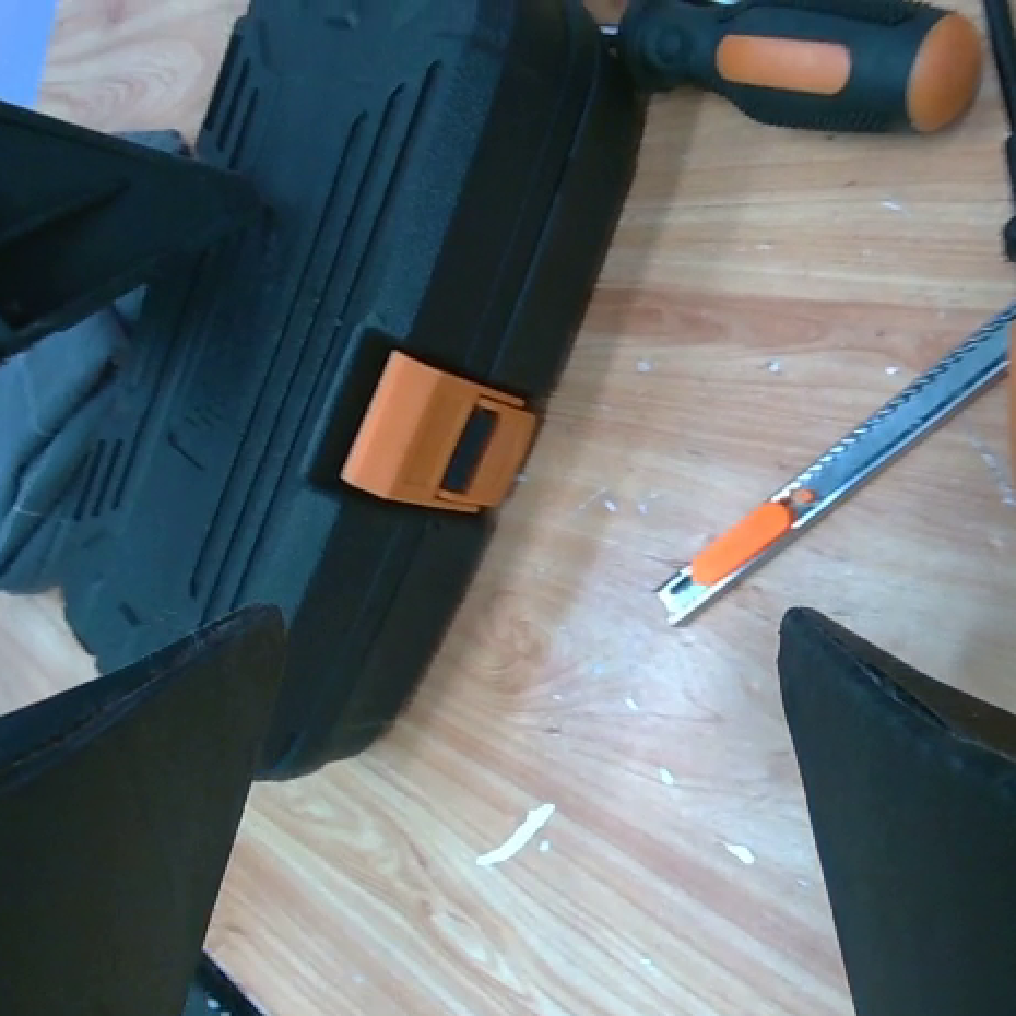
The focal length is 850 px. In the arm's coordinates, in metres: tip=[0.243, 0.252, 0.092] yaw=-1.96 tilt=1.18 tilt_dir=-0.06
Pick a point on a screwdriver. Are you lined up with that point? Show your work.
Screwdriver: pixel (800, 64)
Where the gripper would land if lowered vertically: (737, 649)
Offset right in the picture ≈ 0.038 m
Offset up in the picture ≈ 0.127 m
Picture right, in the arm's axes = (cos(yaw), sin(yaw)) = (cos(-1.96), sin(-1.96)) = (-0.379, -0.925)
Picture up, in the arm's axes = (-sin(yaw), cos(yaw)) = (0.925, -0.379)
Move = offset right × picture right + offset up × picture up = 0.038 × (-0.379, -0.925) + 0.127 × (0.925, -0.379) = (0.103, -0.083) m
Target = tip + move = (0.243, 0.252) + (0.103, -0.083) = (0.346, 0.169) m
Length of the move = √(0.103² + (-0.083)²) = 0.132 m
Lined up (within 0.02 m)? 0.132 ≥ 0.02, so no
